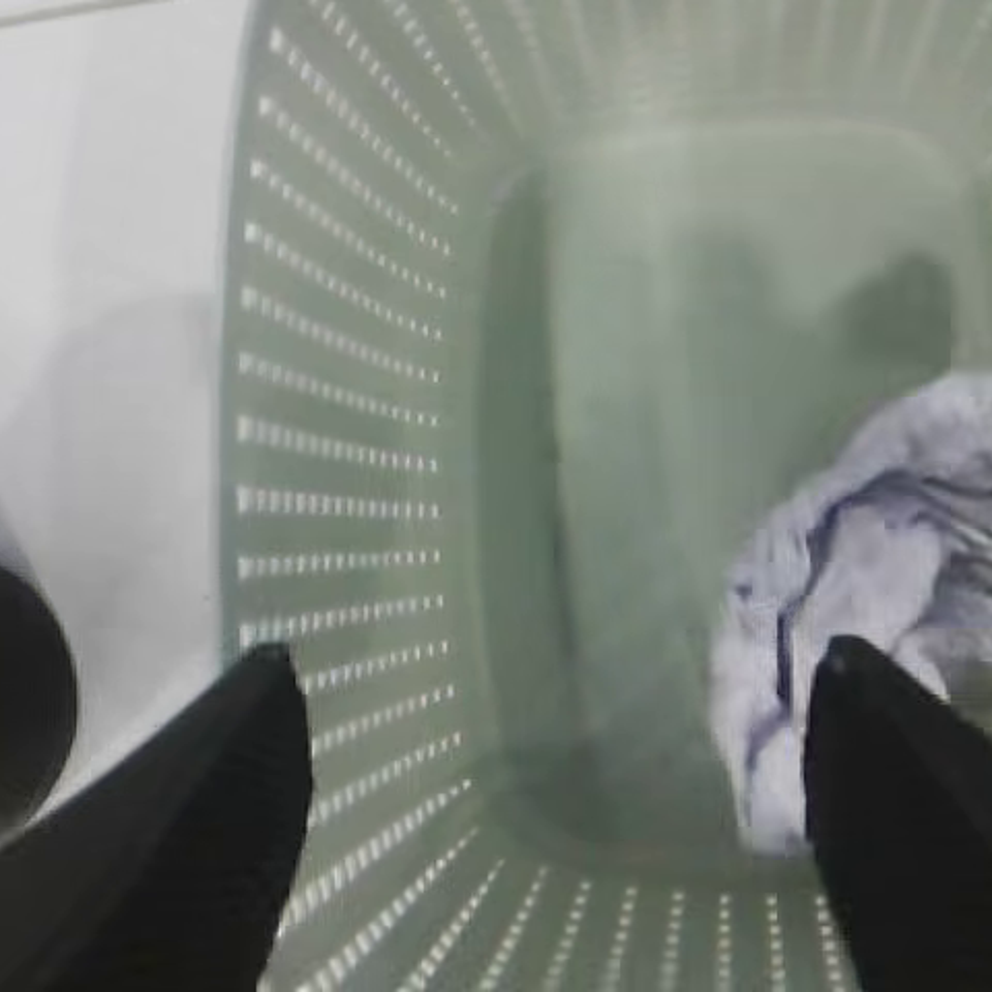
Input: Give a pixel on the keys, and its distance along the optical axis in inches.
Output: I can't tell, because I don't see any keys.
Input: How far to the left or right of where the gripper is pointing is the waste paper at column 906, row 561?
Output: Right 2.9 inches.
